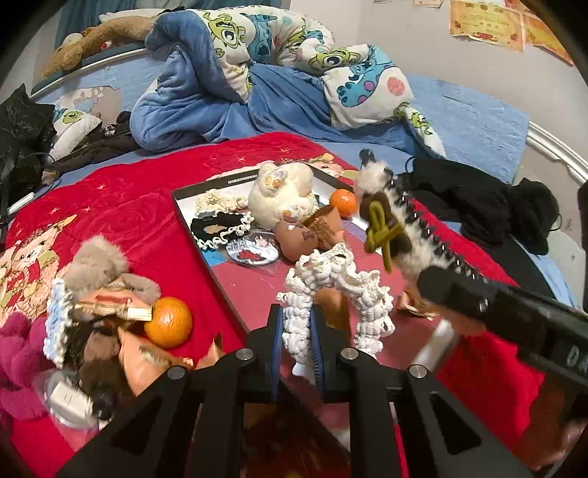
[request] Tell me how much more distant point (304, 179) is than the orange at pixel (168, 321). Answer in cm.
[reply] 12.4 cm
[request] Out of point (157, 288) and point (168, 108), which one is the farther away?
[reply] Point (168, 108)
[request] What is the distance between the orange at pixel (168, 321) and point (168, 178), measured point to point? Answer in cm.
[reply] 33.7 cm
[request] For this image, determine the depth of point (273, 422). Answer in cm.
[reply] 10.5 cm
